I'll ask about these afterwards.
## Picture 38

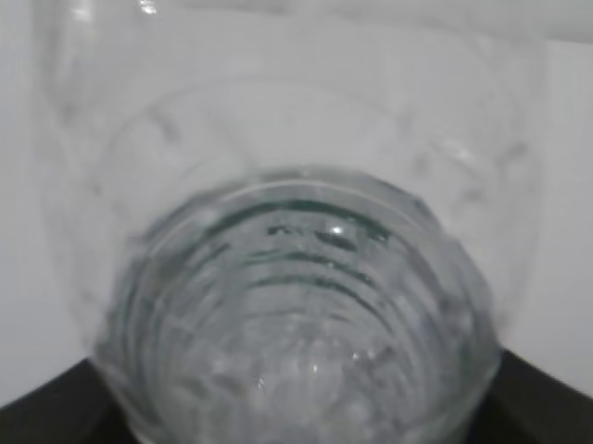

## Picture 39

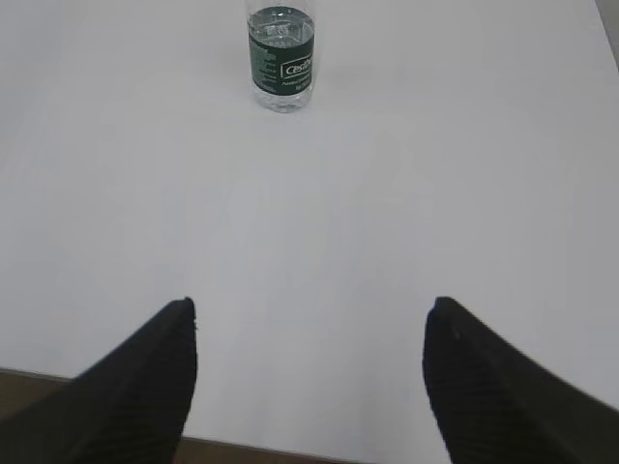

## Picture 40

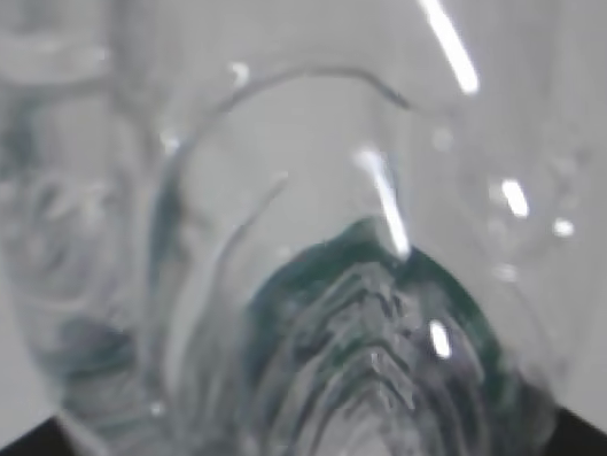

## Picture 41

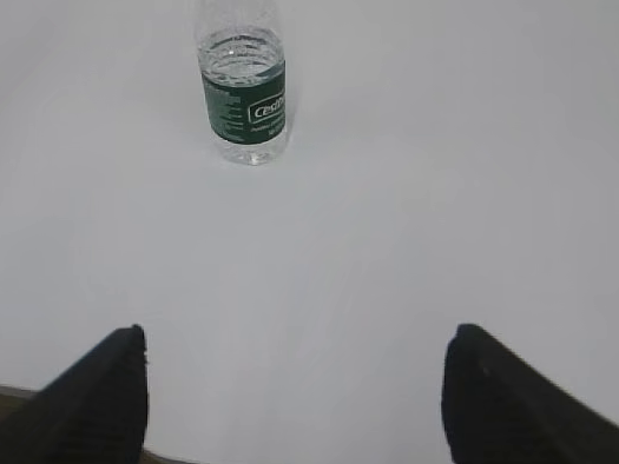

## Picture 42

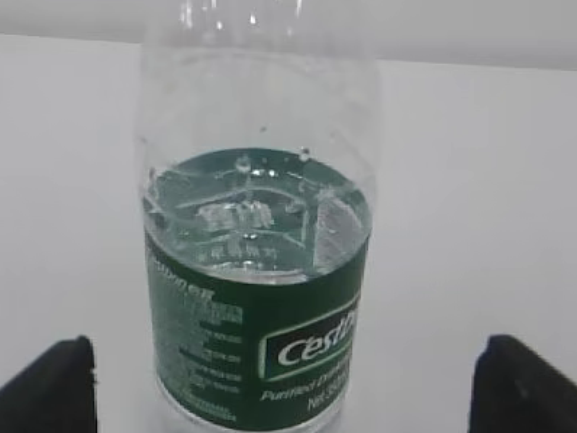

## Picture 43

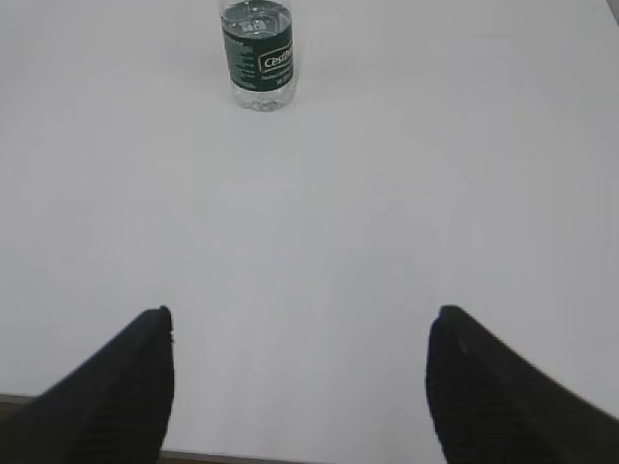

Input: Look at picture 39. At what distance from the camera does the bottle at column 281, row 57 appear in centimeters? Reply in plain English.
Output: The bottle at column 281, row 57 sits 41.1 centimeters from the camera.
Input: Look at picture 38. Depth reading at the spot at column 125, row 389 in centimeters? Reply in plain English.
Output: The estimated depth of the spot at column 125, row 389 from the camera is 7.4 centimeters.
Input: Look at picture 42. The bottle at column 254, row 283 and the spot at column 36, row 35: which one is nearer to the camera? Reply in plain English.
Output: Between the spot at column 36, row 35 and the bottle at column 254, row 283, the nearer to the camera turns out to be the bottle at column 254, row 283.
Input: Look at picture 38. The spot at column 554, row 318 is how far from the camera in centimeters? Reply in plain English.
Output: The spot at column 554, row 318 is at a depth of 16.6 centimeters.
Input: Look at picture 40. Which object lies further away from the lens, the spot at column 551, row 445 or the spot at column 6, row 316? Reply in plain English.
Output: Comparing how far the spot at column 551, row 445 and the spot at column 6, row 316 are from the camera, the farther is the spot at column 6, row 316.
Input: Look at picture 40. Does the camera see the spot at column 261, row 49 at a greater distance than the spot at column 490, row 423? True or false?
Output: True.
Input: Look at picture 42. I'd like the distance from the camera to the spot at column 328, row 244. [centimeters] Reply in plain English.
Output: From the lens, the spot at column 328, row 244 is about 16.1 centimeters away.
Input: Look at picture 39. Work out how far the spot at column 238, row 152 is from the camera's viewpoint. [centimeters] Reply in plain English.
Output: The spot at column 238, row 152 is at a depth of 44.4 centimeters.
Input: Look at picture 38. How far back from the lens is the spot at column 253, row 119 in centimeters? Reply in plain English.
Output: The camera is separated from the spot at column 253, row 119 by 28.3 centimeters.
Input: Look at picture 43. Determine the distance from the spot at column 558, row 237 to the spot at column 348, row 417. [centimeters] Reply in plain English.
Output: The 3D distance between the spot at column 558, row 237 and the spot at column 348, row 417 comes to 20.9 centimeters.
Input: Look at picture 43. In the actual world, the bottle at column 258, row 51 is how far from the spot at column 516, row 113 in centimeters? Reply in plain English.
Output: Taking depth into account, the bottle at column 258, row 51 and the spot at column 516, row 113 are 24.0 centimeters apart.
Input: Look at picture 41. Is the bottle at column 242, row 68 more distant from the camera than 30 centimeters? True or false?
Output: True.
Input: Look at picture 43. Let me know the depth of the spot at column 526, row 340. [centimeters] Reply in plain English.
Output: From the lens, the spot at column 526, row 340 is about 36.2 centimeters away.
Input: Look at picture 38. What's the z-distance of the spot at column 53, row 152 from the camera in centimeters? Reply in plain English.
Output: The distance from the camera to the spot at column 53, row 152 is 25.7 centimeters.
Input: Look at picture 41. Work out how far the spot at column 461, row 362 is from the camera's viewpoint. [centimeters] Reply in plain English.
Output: The range from the camera to the spot at column 461, row 362 is 10.8 centimeters.
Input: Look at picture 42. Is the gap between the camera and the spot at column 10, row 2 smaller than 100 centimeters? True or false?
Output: True.
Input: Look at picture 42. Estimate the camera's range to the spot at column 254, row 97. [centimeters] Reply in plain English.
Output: Measured from the camera, the spot at column 254, row 97 is 39.5 centimeters away.
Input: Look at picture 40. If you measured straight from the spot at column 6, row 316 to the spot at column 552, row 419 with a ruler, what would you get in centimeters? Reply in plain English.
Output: The estimated distance from the spot at column 552, row 419 to the spot at column 6, row 316 is 29.3 centimeters.
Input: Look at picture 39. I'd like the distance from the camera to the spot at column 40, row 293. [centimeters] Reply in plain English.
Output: The spot at column 40, row 293 has a depth from the camera of 36.2 centimeters.
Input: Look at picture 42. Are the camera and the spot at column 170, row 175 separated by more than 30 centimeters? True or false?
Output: False.
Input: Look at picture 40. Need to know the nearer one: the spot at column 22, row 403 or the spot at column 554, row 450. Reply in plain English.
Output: Of the spot at column 22, row 403 and the spot at column 554, row 450, the one in front from the camera's view is the spot at column 554, row 450.
